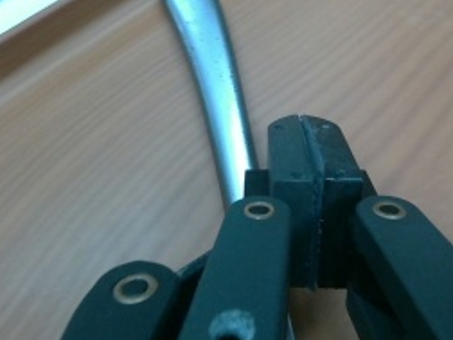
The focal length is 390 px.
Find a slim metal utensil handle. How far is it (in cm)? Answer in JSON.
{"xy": [211, 63], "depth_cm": 11.1}
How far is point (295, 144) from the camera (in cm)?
9.1
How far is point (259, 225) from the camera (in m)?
0.068
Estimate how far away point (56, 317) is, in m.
0.097
